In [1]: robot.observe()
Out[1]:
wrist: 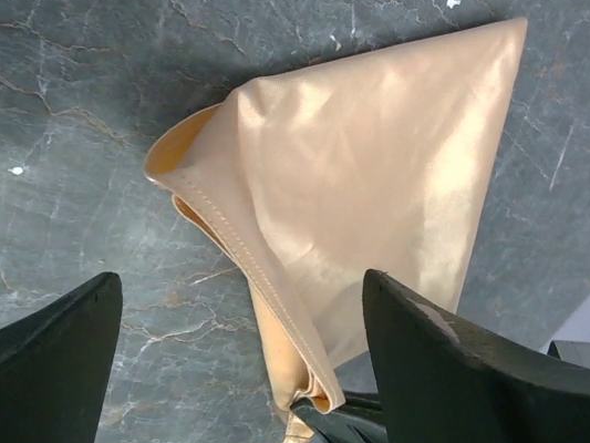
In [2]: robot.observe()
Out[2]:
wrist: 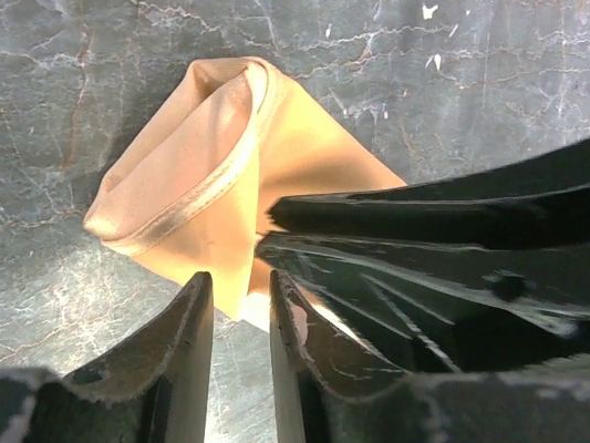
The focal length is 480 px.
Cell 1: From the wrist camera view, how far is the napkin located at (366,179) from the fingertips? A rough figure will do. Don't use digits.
six inches
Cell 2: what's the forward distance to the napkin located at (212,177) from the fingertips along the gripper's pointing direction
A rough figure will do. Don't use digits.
one inch
